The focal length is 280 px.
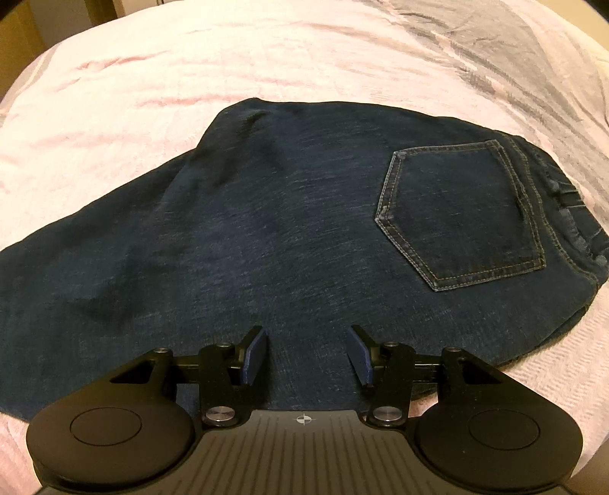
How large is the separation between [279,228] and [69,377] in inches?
7.11

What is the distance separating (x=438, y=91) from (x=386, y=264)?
12.08 inches

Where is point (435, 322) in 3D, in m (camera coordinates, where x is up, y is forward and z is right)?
(-0.033, 0.151, 0.080)

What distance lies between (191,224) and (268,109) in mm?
114

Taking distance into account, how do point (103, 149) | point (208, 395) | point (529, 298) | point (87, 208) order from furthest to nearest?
point (103, 149) → point (87, 208) → point (529, 298) → point (208, 395)

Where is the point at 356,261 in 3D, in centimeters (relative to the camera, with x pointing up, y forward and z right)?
(0.2, 17.0, 3.6)

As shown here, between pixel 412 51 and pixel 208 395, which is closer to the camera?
pixel 208 395

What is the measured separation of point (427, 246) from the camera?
6.69 inches

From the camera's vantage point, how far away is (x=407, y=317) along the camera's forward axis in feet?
0.506

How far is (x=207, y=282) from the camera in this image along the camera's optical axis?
17.2 cm

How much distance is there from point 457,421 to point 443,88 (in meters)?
0.421

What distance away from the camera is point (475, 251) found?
0.166 m

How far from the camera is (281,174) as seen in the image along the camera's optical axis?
19.6 cm

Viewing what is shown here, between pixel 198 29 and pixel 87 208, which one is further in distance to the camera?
pixel 198 29

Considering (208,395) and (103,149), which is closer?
(208,395)

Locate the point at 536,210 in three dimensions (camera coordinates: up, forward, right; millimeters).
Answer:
(45, 173, 197)

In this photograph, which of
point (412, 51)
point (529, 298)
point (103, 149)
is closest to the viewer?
point (529, 298)

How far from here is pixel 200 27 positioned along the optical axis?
0.431 metres

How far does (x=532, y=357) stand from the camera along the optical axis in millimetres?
149

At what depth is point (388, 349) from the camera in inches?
3.71

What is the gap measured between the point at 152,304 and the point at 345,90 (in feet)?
1.013

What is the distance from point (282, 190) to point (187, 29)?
1.880 ft

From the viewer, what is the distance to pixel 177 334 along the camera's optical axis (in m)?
0.157
